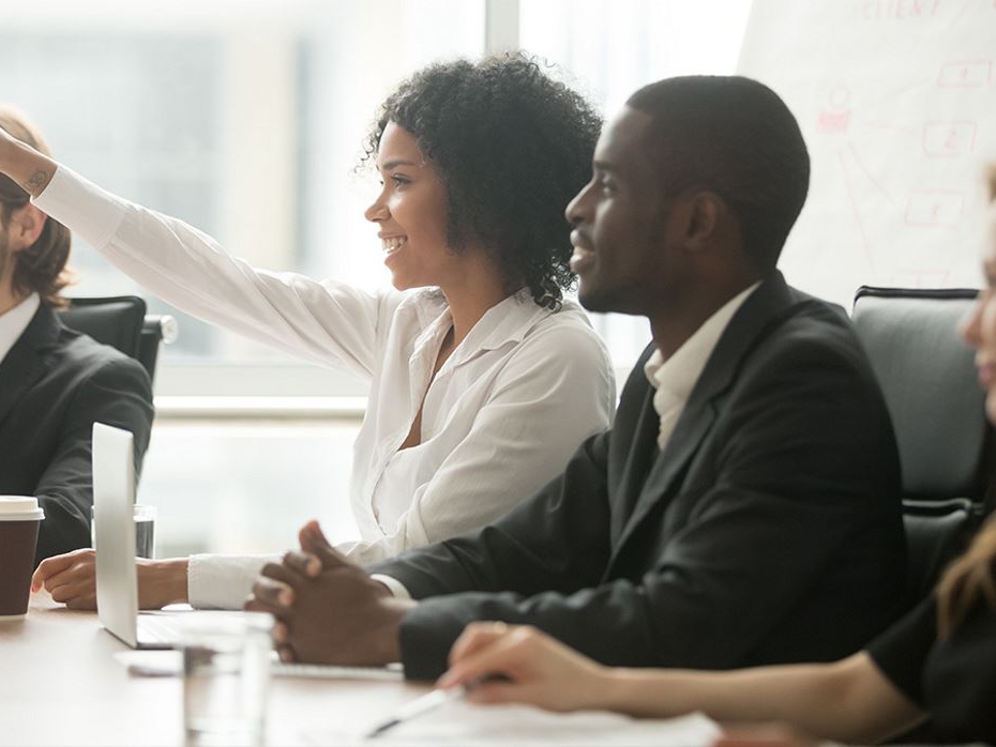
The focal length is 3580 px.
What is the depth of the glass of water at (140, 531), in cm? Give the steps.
Opposite edges: (90, 531), (155, 531)
Actual size ~ 6.9 cm
Size in pixels = 155 - 90 = 65 px
Distance from the camera = focal length * actual size / size in pixels = 3580 * 6.9 / 65 = 380.0 cm
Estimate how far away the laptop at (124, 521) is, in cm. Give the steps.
Opposite edges: (94, 424), (215, 621)
Actual size ~ 22.6 cm
Size in pixels = sqrt((215 - 94)**2 + (621 - 424)**2) = 231 px
Distance from the camera = focal length * actual size / size in pixels = 3580 * 22.6 / 231 = 350.3 cm
